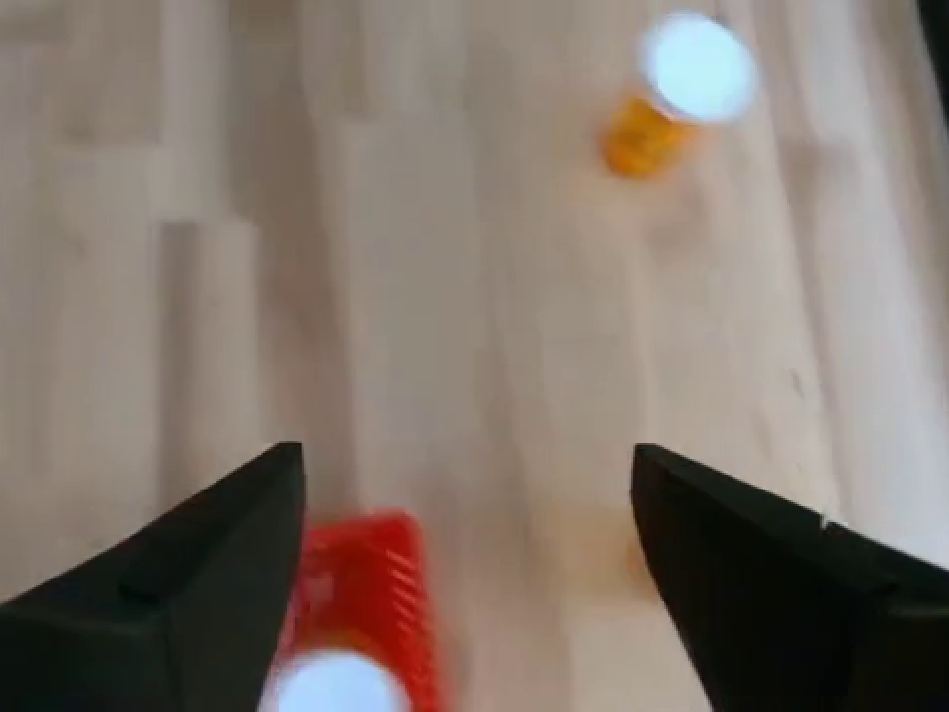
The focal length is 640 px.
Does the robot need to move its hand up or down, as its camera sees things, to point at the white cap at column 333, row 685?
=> Down, in the camera frame.
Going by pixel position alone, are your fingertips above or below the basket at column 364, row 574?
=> The fingertips appear above the basket at column 364, row 574 in the frame.
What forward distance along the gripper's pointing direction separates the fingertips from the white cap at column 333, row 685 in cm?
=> Something like 5.8 cm.
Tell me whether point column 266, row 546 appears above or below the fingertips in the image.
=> In the image, point column 266, row 546 is below the fingertips.
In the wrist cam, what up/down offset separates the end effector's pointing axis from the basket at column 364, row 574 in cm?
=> Roughly 10.4 cm down.
